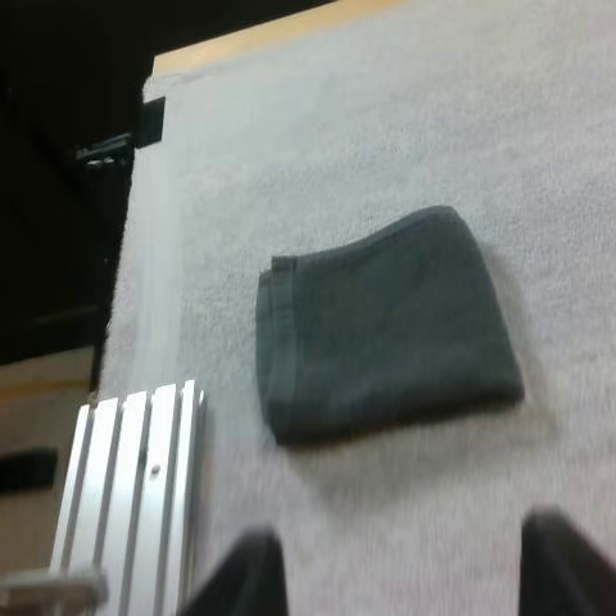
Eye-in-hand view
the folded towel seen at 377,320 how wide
14.7 centimetres
